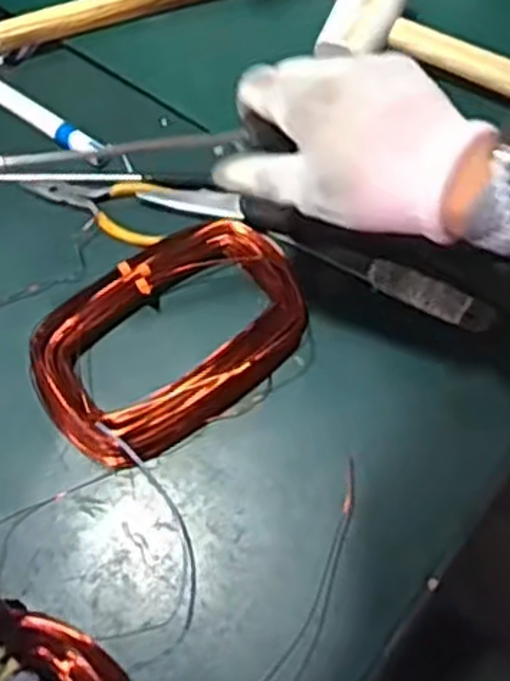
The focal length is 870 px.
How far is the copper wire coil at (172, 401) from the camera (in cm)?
56.4
